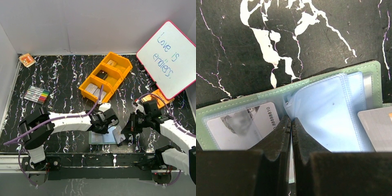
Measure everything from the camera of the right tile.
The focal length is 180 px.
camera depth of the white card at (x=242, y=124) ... 5.7 inches
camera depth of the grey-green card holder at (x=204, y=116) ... 5.5 inches
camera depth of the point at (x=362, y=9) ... 4.9 inches
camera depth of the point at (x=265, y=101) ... 5.6 inches
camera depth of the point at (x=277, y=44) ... 5.1 inches
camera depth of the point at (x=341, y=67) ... 5.5 inches
